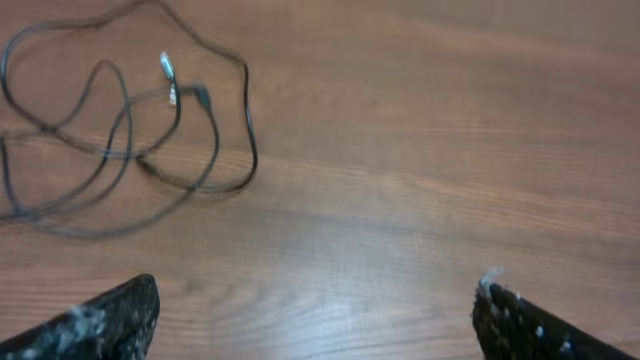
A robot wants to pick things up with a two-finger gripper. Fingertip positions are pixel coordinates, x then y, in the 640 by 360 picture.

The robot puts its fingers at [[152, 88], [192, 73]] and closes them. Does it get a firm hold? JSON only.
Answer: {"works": true}

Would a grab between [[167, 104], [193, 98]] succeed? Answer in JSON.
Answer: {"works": false, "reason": "slips"}

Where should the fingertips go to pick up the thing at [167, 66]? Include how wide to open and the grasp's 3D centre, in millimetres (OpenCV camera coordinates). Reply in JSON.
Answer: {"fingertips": [[161, 84], [184, 80]], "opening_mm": 30, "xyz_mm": [-201, -133, 439]}

